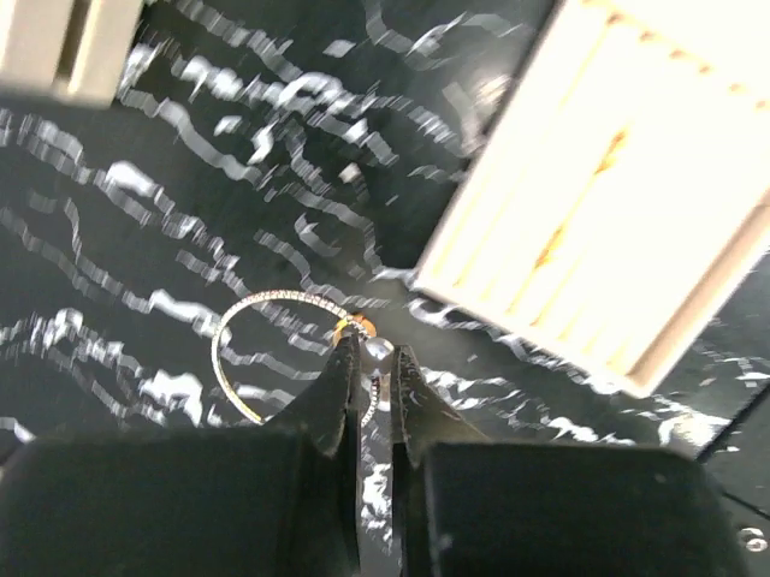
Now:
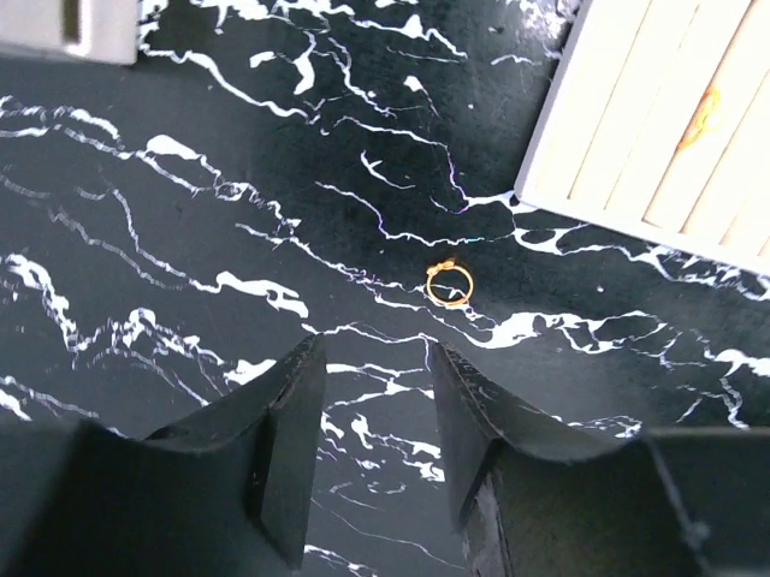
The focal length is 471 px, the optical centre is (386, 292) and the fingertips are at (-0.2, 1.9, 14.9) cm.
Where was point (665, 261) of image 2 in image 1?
[518, 346]
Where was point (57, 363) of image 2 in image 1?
out of view
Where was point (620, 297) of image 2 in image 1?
[484, 367]
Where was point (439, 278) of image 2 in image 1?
[346, 330]
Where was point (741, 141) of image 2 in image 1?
[579, 270]
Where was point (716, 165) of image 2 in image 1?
[561, 283]
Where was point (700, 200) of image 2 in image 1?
[549, 304]
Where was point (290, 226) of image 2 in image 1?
[229, 261]
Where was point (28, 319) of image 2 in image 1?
out of view
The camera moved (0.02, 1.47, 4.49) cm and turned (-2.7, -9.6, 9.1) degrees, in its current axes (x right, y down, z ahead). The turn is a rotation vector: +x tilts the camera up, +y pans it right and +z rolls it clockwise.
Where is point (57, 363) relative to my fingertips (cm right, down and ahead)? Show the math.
Match in image 1: out of view, so can't triangulate
Estimated depth ≈ 29.3 cm
Right of the camera ≈ -20.8 cm
Down from the camera ≈ 4.5 cm
Offset = (right, down, depth) - fingertips = (-20.8, 4.5, 29.3) - (-0.2, 1.9, 14.9) = (-20.6, 2.6, 14.4) cm
Would the fingertips close on that exact spot? no
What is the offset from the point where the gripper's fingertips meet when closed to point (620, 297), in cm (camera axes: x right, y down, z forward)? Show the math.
Match in image 1: (484, 367)
Lens distortion: small
Corrected for the turn = (484, 367) rotated by (2.7, 9.6, -9.1) degrees = (579, 324)
Disparity in x = 579 - 620 = -41 px
Pixels from centre = 579 - 386 = 193 px
Depth = (focal length × move right - pixels from centre × move ahead) / disparity = (471 × 0.02 - 193 × 4.49) / (-41) = (9.42 - 866.57) / (-41) = -857.15 / (-41) = 20.9 cm
Right of the camera = (x - centre x) × depth / focal length = (620 - 386) × 20.9 / 471 = 10.4 cm
Down from the camera = (y - centre y) × depth / focal length = (297 - 292) × 20.9 / 471 = 0.2 cm
Offset = (right, down, depth) - fingertips = (10.4, 0.2, 20.9) - (-0.2, 1.9, 14.9) = (10.6, -1.7, 6.0) cm
Would the fingertips close on that exact spot? no
